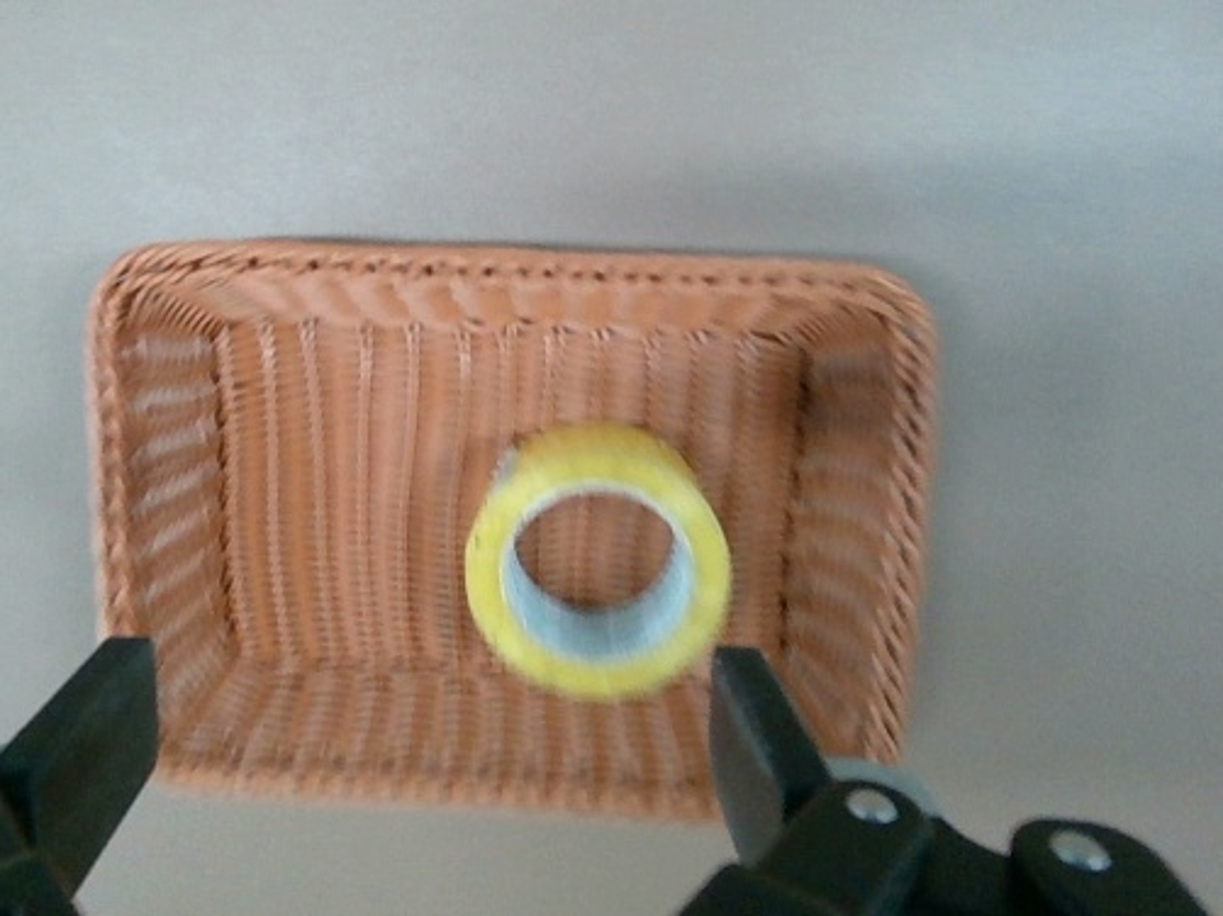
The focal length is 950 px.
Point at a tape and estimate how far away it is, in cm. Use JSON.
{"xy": [593, 654], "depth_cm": 41.5}
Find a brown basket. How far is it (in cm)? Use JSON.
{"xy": [310, 410], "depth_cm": 44.5}
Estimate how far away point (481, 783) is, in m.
0.42
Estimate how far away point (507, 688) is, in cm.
46.0
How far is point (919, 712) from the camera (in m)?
0.46
